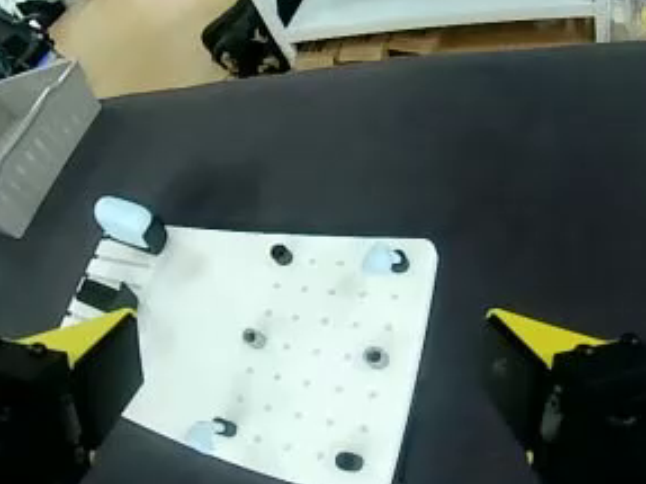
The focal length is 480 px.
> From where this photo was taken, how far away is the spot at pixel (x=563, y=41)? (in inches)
Approximately 49.7 inches
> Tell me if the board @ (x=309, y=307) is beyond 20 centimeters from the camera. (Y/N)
Y
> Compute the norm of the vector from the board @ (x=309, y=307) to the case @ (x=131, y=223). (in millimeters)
Approximately 152 millimeters
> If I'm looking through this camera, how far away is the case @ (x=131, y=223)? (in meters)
Approximately 0.342 meters
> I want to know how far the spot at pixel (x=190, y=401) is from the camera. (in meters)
Approximately 0.295 meters
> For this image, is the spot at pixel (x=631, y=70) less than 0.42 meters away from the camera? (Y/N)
Y
